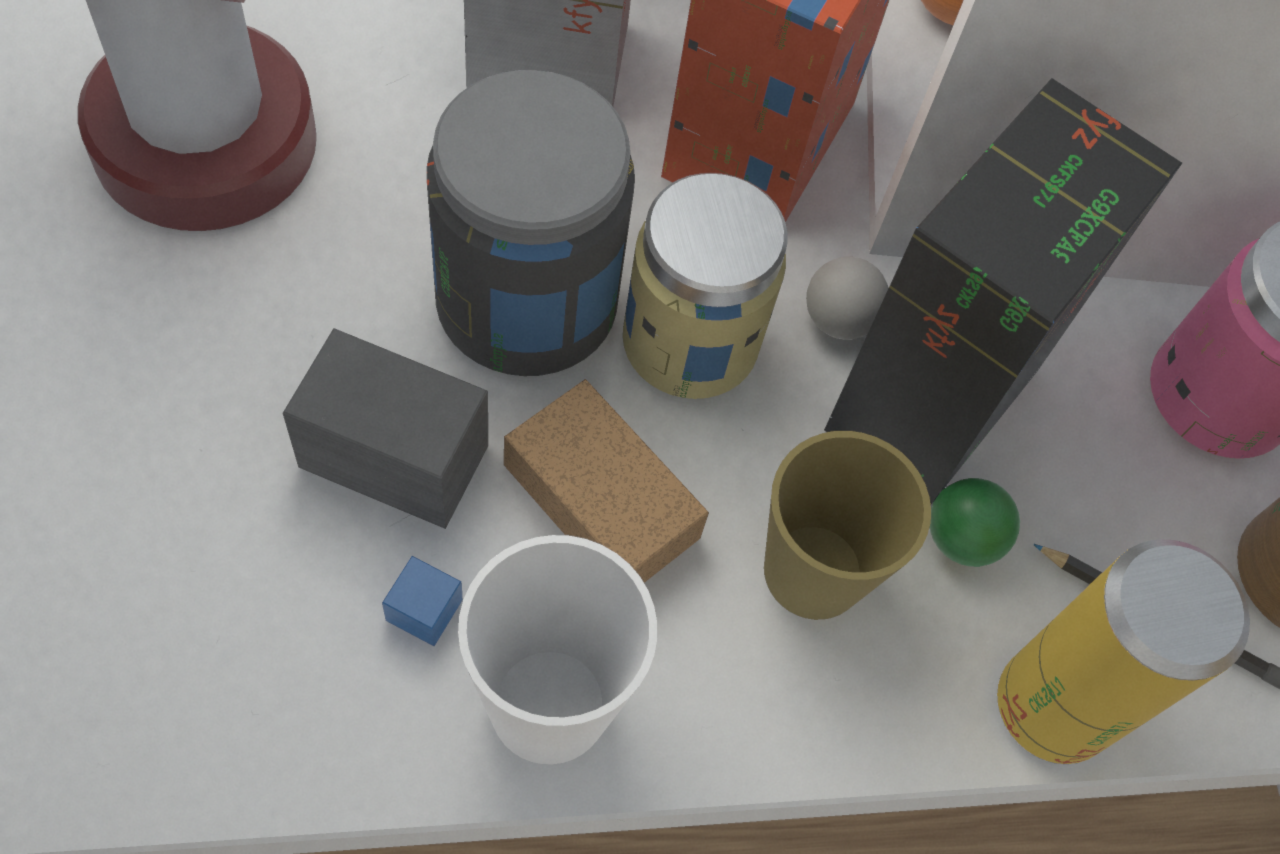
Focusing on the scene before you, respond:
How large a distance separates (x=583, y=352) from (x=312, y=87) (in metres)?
0.21

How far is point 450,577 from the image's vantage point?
24.00 inches

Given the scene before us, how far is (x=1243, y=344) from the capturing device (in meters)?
0.63

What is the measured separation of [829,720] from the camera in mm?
622

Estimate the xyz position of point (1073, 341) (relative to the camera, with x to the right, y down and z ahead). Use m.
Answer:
(0.216, -0.043, 0.719)

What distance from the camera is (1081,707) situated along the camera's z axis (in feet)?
1.83

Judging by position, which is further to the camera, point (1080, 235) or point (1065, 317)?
point (1065, 317)

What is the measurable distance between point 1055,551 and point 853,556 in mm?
94

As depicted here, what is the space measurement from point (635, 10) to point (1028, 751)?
0.44 m

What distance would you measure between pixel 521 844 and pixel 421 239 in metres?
0.63

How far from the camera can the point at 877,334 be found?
0.60 metres

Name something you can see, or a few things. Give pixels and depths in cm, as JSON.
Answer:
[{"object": "block", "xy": [388, 427], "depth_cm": 60.3}, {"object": "ball", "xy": [846, 297], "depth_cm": 67.5}]

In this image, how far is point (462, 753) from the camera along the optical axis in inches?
23.67

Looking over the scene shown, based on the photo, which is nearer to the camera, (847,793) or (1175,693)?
(1175,693)

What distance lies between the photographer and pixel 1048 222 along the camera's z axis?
539 millimetres

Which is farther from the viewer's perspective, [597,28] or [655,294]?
[597,28]

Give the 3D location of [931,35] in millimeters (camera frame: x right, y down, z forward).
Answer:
(159, -213, 784)

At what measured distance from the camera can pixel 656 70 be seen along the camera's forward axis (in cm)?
77.3
